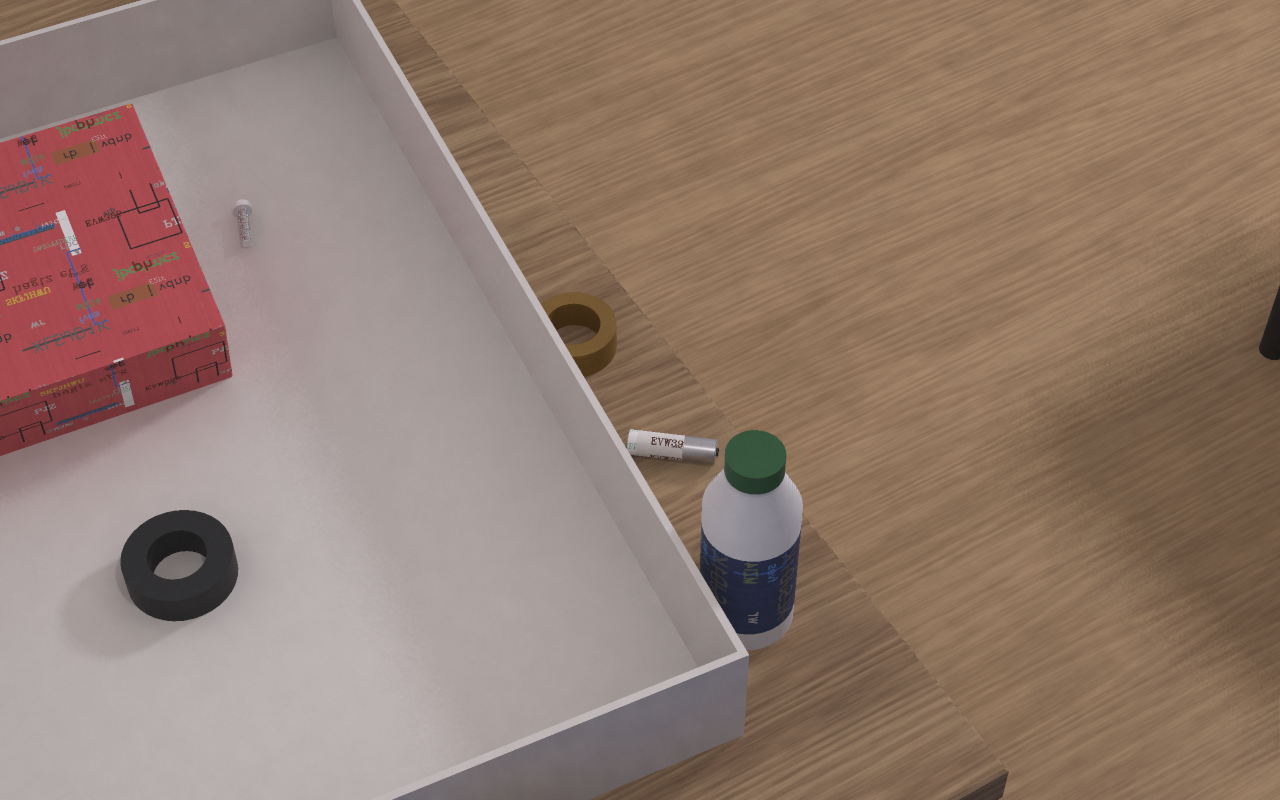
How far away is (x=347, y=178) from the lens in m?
1.353

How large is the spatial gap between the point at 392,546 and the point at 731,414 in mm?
1047

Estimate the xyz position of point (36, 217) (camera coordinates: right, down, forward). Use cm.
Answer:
(-34.2, -10.3, 121.4)

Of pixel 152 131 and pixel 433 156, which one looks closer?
pixel 433 156

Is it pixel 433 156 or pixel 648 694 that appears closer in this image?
pixel 648 694

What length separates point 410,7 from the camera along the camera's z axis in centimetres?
259.9

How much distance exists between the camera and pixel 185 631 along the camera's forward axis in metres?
1.136

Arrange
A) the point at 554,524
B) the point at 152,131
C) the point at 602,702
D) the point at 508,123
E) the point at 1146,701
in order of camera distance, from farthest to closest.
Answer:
the point at 508,123, the point at 1146,701, the point at 152,131, the point at 554,524, the point at 602,702

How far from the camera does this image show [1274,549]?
208.0 centimetres

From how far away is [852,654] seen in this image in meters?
1.129

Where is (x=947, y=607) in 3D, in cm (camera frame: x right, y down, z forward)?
(29.2, 19.7, 203.8)

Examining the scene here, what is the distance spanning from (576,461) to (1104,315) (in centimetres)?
119.8

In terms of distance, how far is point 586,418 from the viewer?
3.810 ft

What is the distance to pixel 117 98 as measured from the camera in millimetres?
1396

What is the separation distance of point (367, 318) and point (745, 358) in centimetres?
99.9

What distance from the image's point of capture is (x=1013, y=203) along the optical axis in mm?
2382

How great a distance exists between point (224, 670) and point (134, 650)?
0.051 m
